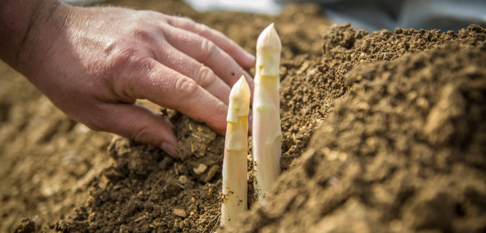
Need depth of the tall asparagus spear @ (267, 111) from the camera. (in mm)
It's 346 mm away.
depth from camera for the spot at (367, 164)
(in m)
Close to 0.29 m.
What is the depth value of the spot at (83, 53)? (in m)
Estimated at 0.47 m.
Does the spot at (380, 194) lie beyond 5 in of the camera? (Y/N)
Y.
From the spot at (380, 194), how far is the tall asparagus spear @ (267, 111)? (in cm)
11 cm
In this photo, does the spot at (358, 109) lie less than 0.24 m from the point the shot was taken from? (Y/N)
N.
